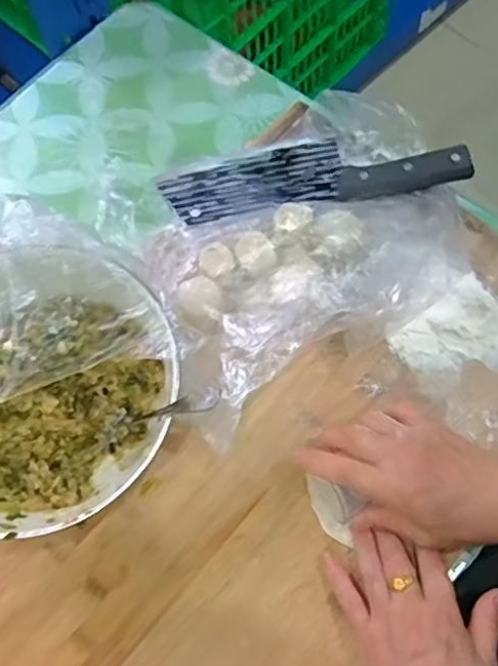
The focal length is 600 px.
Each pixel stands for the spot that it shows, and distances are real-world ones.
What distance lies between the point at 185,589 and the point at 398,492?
17.4cm

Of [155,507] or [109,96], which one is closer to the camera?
[155,507]

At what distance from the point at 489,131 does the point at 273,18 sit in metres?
0.557

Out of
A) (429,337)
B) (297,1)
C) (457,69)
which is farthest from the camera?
(457,69)

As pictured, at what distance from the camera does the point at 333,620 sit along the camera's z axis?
0.408 metres

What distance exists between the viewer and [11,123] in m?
0.613

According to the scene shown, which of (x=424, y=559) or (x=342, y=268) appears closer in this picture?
(x=424, y=559)

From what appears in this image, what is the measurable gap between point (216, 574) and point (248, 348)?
170mm

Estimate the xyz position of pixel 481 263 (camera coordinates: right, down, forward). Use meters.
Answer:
(0.200, -0.058, 0.514)

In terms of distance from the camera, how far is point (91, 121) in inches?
24.11

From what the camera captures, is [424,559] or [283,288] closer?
[424,559]

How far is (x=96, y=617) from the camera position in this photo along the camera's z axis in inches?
16.51

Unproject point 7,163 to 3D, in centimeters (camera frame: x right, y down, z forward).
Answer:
(-22.9, -15.8, 59.7)

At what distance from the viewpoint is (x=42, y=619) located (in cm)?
41.9

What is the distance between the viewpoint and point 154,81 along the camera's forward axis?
63.3 centimetres

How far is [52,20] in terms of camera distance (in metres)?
0.636

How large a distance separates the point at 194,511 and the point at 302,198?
282 millimetres

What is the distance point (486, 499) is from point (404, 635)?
0.100 meters

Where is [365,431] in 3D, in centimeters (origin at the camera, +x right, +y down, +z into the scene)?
(8.0, 6.9, 40.5)

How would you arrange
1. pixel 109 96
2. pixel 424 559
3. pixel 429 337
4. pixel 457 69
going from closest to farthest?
pixel 424 559
pixel 429 337
pixel 109 96
pixel 457 69

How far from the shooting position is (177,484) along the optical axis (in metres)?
0.455

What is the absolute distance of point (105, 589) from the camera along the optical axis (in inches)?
16.80

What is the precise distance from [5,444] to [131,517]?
0.344 ft
